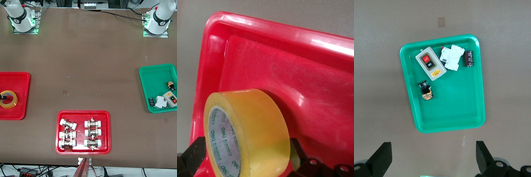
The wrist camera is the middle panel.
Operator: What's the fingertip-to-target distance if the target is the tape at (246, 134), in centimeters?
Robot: roughly 5.5 centimeters
